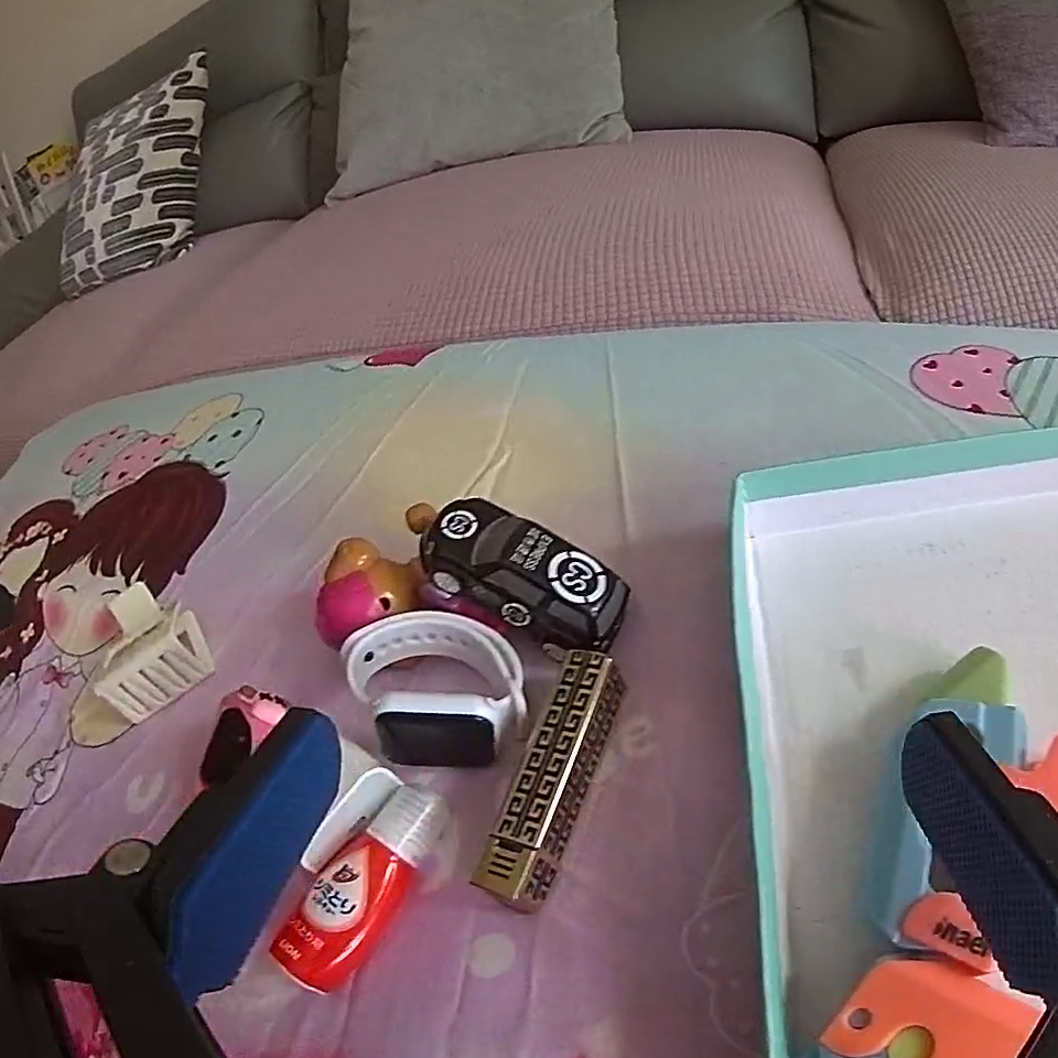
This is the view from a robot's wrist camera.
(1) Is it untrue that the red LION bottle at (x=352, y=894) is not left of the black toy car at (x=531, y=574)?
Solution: Yes
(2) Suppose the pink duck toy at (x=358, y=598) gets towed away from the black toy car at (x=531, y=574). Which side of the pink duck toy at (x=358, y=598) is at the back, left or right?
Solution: Right
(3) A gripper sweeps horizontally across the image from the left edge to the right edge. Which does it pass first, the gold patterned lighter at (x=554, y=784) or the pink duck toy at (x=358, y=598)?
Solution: The pink duck toy
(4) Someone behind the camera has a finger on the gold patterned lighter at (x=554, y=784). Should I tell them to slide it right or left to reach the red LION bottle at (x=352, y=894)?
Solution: Left
